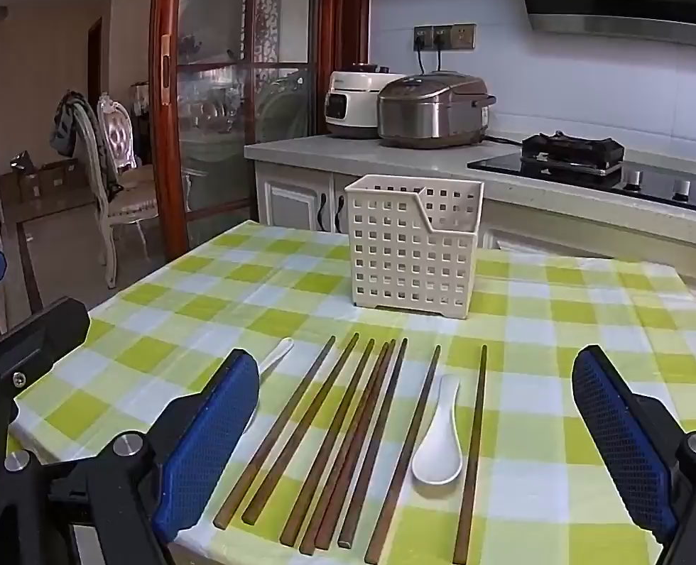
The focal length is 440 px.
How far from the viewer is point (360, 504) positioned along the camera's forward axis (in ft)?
0.90

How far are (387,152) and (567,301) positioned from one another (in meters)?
0.70

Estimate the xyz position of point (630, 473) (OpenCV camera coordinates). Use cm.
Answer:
(5.9, 4.4, 7.5)

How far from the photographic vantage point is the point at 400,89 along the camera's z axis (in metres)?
1.10

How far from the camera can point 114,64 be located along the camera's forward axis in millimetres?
3870

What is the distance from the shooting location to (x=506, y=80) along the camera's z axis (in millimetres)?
1231

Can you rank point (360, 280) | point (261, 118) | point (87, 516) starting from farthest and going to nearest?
point (261, 118) → point (360, 280) → point (87, 516)

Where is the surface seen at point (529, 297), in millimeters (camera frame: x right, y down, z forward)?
(235, 22, 539)

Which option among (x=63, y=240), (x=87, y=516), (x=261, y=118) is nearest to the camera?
(x=87, y=516)

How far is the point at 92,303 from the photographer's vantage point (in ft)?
7.11

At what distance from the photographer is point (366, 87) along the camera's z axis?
1288 millimetres

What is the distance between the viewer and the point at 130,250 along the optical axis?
8.821 ft

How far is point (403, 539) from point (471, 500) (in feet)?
0.19

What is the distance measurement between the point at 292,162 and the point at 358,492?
1.03 m

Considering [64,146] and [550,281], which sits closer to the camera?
[550,281]

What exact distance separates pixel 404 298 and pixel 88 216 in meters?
4.24

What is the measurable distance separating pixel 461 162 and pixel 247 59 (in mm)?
936

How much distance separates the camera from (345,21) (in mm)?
1537

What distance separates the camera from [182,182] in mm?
1374

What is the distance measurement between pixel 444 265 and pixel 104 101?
3352 mm

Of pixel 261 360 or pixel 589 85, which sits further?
pixel 589 85

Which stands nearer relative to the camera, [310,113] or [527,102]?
[527,102]

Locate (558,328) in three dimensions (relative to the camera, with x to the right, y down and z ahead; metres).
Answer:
(0.239, 0.057, 0.461)
